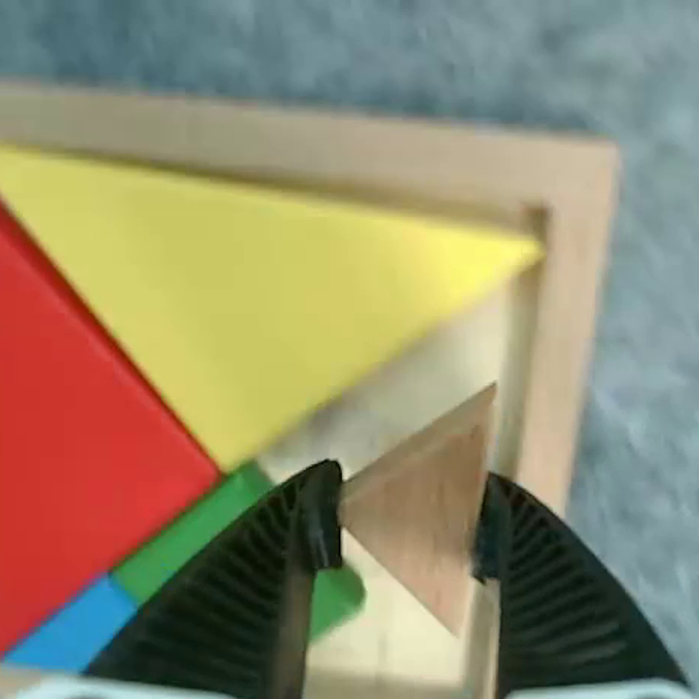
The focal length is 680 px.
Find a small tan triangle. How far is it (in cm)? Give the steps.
Location: (410, 505)
Edges: (342, 492), (478, 509)
Apparent size = sqrt((478 - 342)**2 + (509 - 492)**2) = 137 px
Physical size ~ 2.1 cm
Depth = focal length * physical size / apparent size = 680 * 2.1 / 137 = 10.4 cm
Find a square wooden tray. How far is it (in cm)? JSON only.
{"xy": [547, 184], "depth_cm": 10.7}
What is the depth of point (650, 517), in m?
0.129
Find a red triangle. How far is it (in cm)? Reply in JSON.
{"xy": [82, 466], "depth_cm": 12.4}
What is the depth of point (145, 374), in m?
0.118
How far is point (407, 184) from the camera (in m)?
0.109
